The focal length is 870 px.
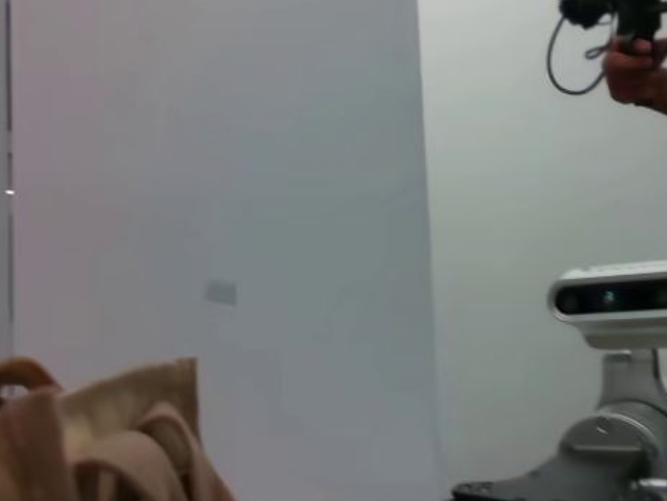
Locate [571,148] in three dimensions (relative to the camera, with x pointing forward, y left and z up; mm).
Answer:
(1658, -457, 197)

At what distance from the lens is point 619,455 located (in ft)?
1.646

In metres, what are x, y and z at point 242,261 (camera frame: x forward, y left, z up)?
(0.866, 0.090, -0.011)

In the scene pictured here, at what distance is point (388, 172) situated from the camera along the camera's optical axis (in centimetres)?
86.0

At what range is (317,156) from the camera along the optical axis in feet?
2.840

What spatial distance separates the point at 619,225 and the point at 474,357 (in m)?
0.373

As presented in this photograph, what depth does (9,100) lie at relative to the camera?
0.886 metres

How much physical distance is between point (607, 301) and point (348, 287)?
1.110 ft

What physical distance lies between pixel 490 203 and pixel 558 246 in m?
0.154

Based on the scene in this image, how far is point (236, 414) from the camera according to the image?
2.820ft

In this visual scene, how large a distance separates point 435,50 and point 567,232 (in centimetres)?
43.9

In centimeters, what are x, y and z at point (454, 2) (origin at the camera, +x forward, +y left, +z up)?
(170.7, -23.8, 49.0)

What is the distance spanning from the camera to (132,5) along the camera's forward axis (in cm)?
88.7

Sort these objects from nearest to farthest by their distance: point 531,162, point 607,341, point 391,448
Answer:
point 607,341 → point 391,448 → point 531,162

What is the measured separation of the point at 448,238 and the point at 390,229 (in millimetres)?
843

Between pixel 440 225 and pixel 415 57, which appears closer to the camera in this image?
pixel 415 57

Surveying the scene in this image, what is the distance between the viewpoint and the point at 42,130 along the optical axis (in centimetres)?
88.4

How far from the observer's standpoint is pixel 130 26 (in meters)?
0.886

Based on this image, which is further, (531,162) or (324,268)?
(531,162)

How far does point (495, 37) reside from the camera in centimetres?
169.3

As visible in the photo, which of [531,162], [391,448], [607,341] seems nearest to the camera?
[607,341]

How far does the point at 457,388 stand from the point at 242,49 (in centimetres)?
97.6

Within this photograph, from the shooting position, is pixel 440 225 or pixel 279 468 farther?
pixel 440 225
